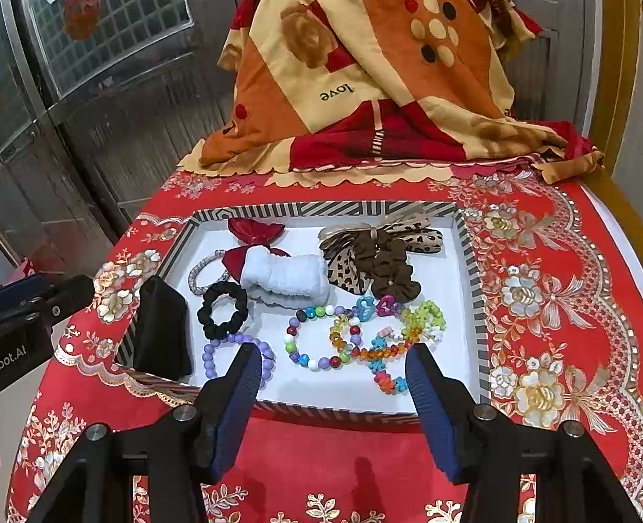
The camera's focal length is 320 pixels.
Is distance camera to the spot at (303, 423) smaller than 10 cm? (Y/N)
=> N
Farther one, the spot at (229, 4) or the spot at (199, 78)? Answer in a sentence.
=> From the camera's viewpoint, the farther of the spot at (229, 4) and the spot at (199, 78) is the spot at (199, 78).
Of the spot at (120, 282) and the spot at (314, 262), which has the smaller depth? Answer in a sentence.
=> Of the spot at (120, 282) and the spot at (314, 262), the one in front from the camera's view is the spot at (314, 262).
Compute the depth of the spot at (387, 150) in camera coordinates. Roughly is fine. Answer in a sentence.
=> By my estimate, the spot at (387, 150) is 46 cm from the camera.
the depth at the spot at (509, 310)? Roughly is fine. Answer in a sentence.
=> In camera coordinates, the spot at (509, 310) has a depth of 26 cm.
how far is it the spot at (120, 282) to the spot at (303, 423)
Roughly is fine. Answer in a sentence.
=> Between the spot at (120, 282) and the spot at (303, 423), the distance is 33 cm.
